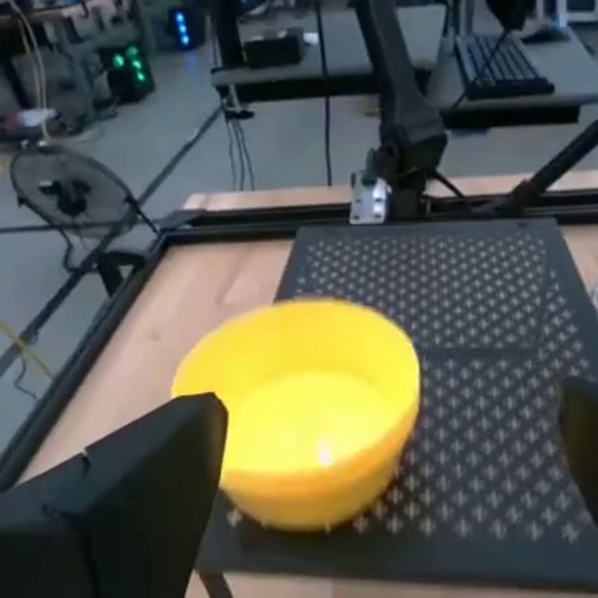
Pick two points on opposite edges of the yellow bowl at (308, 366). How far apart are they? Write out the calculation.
True span ≈ 12.0 cm
Edge pixels: (262, 310), (364, 508)
Span in pixels = sqrt((364 - 262)^2 + (508 - 310)^2) = 223 px
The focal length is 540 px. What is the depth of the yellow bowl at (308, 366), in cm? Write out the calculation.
Depth = focal length * true span / span in pixels = 540 * 12.0 / 223 = 29.1 cm
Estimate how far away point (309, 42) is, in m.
1.19
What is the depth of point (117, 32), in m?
4.97
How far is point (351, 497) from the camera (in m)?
0.25
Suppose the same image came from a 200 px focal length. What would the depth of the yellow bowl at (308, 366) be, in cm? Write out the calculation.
Depth = focal length * true span / span in pixels = 200 * 12.0 / 223 = 10.8 cm
